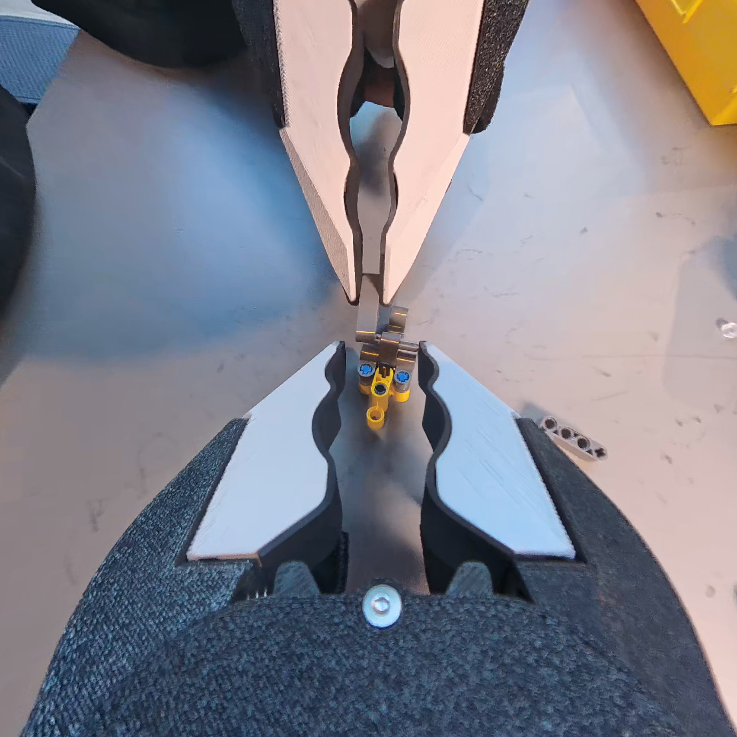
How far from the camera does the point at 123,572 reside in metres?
0.060

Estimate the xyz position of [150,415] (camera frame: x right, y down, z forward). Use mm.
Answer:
(-95, 21, 157)

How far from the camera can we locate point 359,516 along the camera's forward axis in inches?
5.68

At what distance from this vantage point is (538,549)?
0.061 metres

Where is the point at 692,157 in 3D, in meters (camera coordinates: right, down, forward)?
(0.206, -0.134, 0.216)

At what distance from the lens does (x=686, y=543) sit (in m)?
0.142

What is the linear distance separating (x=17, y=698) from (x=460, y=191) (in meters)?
0.289

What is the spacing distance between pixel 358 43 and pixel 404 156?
0.117 ft

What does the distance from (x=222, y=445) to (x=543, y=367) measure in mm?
148

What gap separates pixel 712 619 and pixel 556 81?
1.027ft

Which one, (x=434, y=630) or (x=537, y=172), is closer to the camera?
(x=434, y=630)

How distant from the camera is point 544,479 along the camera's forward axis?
7.4cm

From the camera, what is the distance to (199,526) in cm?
6.7

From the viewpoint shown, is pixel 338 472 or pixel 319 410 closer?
pixel 319 410

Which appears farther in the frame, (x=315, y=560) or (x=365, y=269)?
(x=365, y=269)

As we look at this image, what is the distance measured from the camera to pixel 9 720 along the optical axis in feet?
0.397

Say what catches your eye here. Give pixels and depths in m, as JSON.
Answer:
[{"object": "grey beam", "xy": [368, 311], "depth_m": 0.143}]

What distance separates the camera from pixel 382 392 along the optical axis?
0.485 ft
